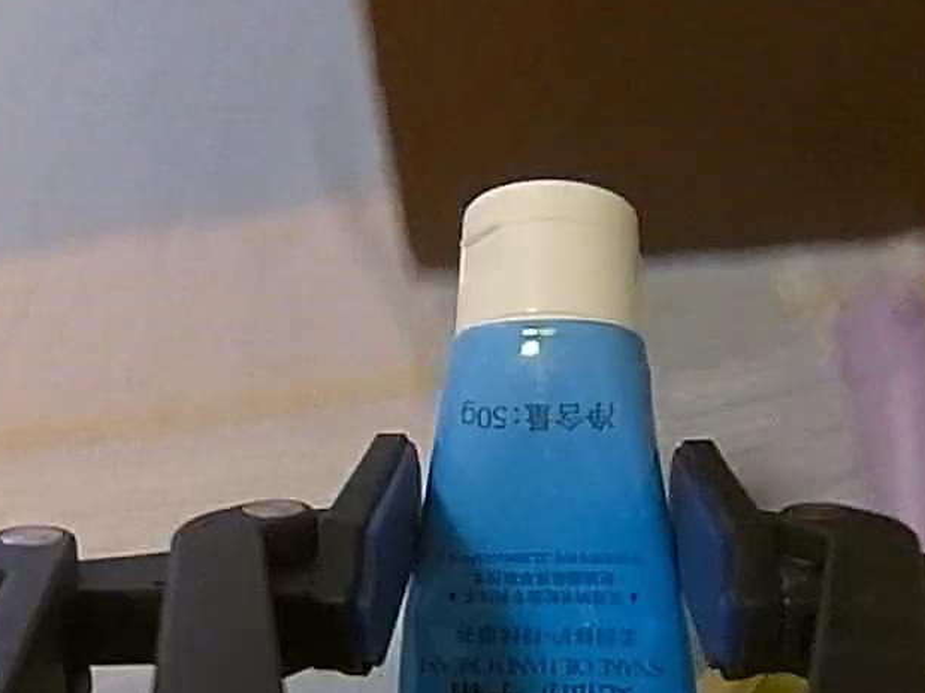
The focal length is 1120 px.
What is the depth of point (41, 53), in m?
0.398
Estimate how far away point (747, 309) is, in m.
0.321
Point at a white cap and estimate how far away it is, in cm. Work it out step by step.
Location: (556, 250)
Opposite edges: (460, 255), (638, 254)
Size in pixels = √((638 − 460)² + (255 − 254)²) = 178 px
Actual size ≈ 2.6 cm
Distance = focal length × actual size / size in pixels = 1120 × 2.6 / 178 = 16.4 cm
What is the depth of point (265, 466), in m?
0.286
